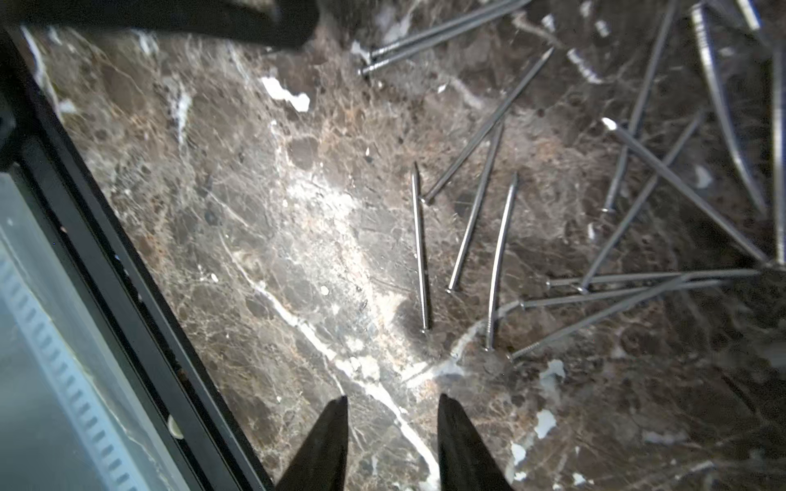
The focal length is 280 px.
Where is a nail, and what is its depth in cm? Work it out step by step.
Position in the image: (514, 183)
Endpoints: (486, 349), (511, 181)
Size in pixels = √((511 - 486)² + (349 - 181)²) = 170 px
Physical size ≈ 7.1 cm
Depth = focal length × physical size / size in pixels = 280 × 7.1 / 170 = 11.7 cm
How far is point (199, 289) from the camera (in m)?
0.168
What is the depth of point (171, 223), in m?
0.168
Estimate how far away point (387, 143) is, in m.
0.130
